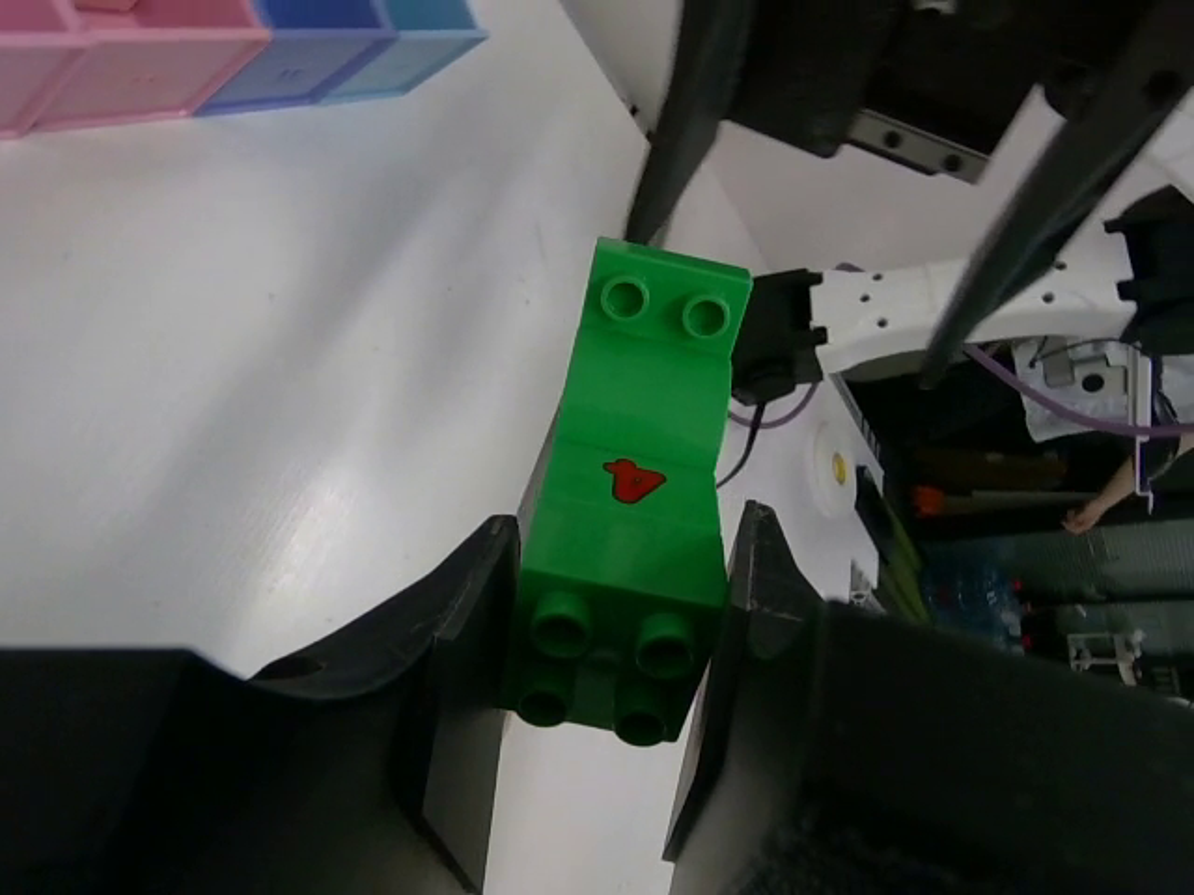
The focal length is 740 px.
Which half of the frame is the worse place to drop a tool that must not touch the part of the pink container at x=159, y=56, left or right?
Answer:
left
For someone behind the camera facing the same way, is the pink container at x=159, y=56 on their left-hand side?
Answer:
yes
